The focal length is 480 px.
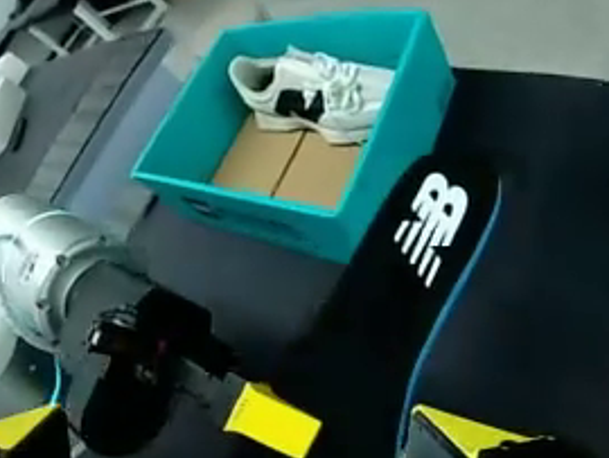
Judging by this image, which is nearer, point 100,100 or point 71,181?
point 71,181

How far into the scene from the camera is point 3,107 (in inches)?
63.11

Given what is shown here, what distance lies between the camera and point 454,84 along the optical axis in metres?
0.624

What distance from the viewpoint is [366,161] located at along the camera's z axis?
470 mm

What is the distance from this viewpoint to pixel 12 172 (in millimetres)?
1371

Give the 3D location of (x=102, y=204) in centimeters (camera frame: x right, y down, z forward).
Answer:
(-55.5, -7.1, 122.7)

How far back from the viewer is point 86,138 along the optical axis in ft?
3.816

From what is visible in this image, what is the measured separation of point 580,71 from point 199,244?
1.466 metres

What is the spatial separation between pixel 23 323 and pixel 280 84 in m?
0.479

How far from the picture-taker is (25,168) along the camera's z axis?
131.0cm

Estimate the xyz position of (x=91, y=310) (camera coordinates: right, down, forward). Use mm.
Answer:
(-131, 51, 270)

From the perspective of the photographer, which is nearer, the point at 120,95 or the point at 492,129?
the point at 492,129

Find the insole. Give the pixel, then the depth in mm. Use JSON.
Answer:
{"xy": [375, 364], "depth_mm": 205}

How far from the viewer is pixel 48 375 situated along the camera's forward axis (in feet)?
1.103

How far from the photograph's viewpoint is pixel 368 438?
19.0 centimetres

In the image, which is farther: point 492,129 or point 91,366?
point 492,129

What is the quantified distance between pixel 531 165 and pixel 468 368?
24.7 cm

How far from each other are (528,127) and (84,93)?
1.299 m
